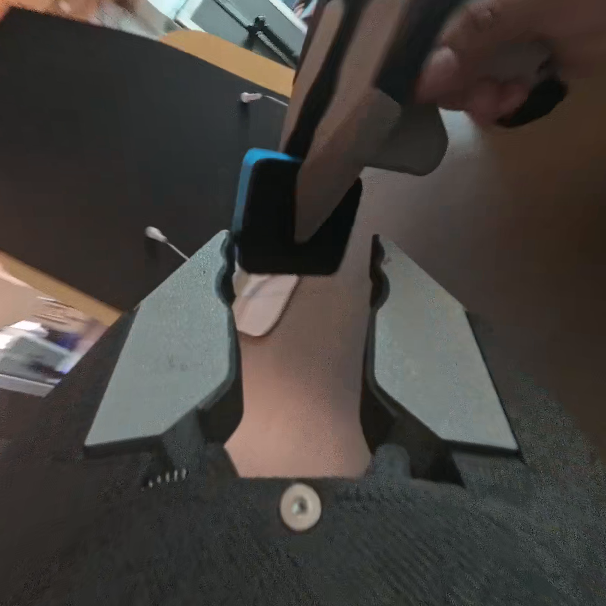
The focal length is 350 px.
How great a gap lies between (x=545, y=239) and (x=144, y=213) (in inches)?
12.86

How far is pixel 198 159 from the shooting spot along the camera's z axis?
1.129 ft

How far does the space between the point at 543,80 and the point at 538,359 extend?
5.25 inches

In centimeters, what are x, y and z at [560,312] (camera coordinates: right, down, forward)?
(12.8, 0.2, 17.3)

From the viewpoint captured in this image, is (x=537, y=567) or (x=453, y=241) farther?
(x=453, y=241)

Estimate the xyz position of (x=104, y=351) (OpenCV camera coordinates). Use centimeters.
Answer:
(-4.6, 1.0, 8.1)

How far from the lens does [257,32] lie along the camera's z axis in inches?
30.57

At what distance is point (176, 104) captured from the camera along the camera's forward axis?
0.358 meters

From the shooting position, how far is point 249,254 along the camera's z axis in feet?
0.467

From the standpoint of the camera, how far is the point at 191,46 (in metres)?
0.375

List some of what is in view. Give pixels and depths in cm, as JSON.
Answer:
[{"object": "block", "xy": [284, 224], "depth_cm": 14.0}]

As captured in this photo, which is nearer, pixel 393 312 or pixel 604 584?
pixel 604 584

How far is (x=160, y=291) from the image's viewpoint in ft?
0.323

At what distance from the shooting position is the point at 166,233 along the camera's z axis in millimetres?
326

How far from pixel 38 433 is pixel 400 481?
64 millimetres

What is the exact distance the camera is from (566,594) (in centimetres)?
4.7
